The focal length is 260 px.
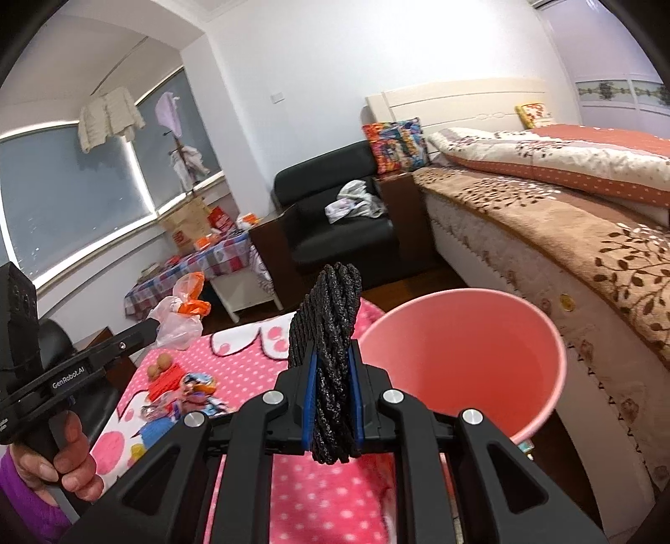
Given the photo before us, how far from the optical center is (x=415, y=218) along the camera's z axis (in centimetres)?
119.9

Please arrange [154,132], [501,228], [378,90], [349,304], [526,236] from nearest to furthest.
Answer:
[349,304] < [526,236] < [501,228] < [378,90] < [154,132]

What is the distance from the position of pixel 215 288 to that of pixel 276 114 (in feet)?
4.406

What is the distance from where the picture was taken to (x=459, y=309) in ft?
0.985

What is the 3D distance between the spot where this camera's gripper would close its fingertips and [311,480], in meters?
0.147

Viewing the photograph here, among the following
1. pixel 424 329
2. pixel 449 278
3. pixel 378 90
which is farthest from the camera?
pixel 378 90

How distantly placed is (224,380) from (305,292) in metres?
1.061

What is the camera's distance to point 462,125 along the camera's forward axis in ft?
4.666

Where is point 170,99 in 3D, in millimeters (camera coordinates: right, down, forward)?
(-1194, -1353, 1235)

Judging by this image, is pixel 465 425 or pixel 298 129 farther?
pixel 298 129

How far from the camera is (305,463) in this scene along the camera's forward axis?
19.9 centimetres

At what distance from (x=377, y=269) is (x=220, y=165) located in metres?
1.492

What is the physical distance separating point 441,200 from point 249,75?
5.728ft

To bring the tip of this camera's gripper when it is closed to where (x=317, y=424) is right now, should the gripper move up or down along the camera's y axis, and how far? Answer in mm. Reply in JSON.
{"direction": "down", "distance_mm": 19}

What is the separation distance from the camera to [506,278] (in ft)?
1.944

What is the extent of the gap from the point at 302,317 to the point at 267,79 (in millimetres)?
2116

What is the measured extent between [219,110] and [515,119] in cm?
228.9

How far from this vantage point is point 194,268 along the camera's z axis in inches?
55.79

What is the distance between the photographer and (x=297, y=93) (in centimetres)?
151.8

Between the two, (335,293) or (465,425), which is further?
(335,293)

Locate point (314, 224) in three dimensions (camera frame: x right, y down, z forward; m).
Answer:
(-0.114, -0.370, 1.562)

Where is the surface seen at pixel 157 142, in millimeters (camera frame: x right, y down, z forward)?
(-1660, -1340, 1736)

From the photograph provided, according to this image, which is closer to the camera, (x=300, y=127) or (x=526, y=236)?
(x=526, y=236)

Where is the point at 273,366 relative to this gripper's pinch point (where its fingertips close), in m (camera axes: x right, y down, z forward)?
(-0.088, 0.082, 0.224)

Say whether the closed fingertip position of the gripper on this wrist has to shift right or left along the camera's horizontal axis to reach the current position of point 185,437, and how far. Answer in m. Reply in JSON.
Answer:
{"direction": "left", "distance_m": 0.043}

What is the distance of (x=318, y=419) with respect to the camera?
92 mm

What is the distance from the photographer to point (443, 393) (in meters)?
0.352
